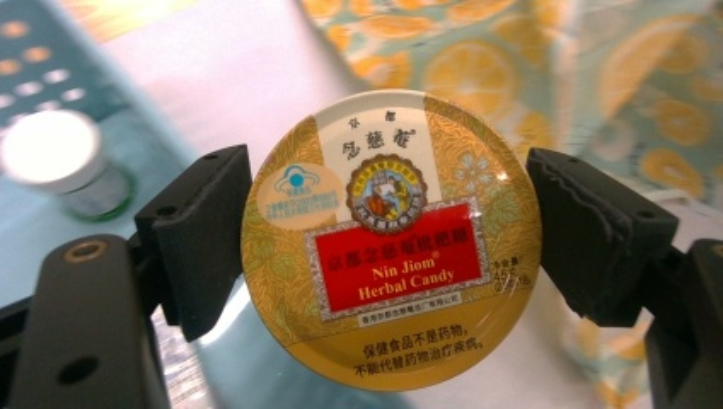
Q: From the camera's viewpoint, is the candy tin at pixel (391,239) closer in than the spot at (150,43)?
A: yep
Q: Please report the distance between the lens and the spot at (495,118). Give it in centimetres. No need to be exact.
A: Depth: 21 centimetres.
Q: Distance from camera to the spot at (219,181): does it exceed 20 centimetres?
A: nope
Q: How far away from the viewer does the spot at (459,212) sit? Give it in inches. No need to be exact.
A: Estimated at 3 inches.
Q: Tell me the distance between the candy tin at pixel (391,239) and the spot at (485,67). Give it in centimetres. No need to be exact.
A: About 17 centimetres, straight-line.
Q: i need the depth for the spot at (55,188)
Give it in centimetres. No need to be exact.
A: Estimated at 17 centimetres.
